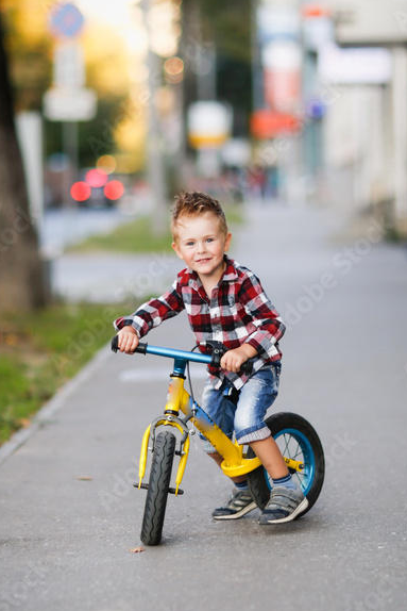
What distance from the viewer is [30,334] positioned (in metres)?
12.6

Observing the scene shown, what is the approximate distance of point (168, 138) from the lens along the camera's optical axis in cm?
5481

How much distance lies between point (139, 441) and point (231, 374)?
2601 millimetres

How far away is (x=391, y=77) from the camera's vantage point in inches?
1172

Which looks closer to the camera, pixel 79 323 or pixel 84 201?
pixel 79 323

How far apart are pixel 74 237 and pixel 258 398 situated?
1040 inches

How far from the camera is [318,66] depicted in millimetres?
29615

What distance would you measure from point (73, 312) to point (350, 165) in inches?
878

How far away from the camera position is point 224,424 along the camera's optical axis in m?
5.64

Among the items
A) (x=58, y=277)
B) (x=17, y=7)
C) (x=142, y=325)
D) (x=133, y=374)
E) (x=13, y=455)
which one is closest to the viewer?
(x=142, y=325)

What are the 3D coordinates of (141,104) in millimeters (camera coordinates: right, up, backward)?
(-1946, 6323, -40739)

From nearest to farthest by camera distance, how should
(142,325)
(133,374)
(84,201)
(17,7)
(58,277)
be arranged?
1. (142,325)
2. (133,374)
3. (58,277)
4. (17,7)
5. (84,201)

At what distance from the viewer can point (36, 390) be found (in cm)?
981

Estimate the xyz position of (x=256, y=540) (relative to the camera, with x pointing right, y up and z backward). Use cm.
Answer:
(23, -99, -546)

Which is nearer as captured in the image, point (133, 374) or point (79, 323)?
point (133, 374)

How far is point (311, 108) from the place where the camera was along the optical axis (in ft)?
182

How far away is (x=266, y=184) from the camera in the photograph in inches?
2886

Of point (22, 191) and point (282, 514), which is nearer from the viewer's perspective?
point (282, 514)

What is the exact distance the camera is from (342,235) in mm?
31039

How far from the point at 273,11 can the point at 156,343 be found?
46.9m

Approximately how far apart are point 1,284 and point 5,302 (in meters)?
0.21

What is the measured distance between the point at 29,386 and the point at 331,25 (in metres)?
14.9

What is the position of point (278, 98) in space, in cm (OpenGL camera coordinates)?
(409, 1121, -6995)
